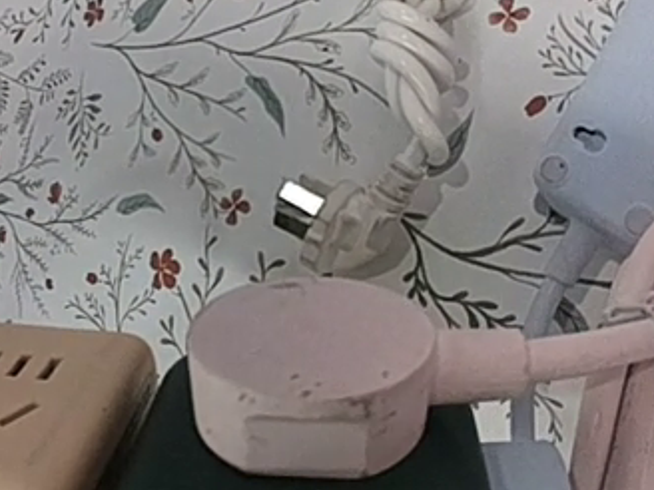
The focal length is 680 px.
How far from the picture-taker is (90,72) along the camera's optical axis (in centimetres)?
34.5

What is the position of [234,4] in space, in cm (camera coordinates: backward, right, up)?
(-29.5, -4.1, 10.9)

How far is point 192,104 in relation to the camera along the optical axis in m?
0.300

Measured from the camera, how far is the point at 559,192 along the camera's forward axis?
18.1 cm

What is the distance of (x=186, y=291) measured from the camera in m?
0.287

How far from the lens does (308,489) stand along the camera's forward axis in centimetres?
8.4

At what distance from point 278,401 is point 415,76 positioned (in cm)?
14.9

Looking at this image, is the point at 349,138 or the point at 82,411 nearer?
the point at 82,411

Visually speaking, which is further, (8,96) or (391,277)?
(8,96)

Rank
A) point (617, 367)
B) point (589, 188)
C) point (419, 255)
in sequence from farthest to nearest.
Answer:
point (419, 255)
point (589, 188)
point (617, 367)

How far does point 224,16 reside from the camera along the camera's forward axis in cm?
29.7

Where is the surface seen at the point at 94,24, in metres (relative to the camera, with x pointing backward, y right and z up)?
(-0.351, -0.128, 0.123)

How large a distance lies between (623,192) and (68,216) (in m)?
0.271

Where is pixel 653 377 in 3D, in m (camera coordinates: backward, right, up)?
(-0.105, 0.055, -0.022)

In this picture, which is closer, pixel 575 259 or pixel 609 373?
pixel 609 373

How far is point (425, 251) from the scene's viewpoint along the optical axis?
0.232m

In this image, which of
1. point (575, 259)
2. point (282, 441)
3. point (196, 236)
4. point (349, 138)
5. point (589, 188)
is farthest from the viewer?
point (196, 236)

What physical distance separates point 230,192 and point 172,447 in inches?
7.80

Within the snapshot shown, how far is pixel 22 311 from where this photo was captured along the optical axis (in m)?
0.350

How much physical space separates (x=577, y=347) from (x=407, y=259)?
0.454ft

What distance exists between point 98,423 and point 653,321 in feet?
0.303

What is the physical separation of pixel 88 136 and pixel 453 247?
0.208 m

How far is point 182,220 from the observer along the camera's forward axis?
0.293m
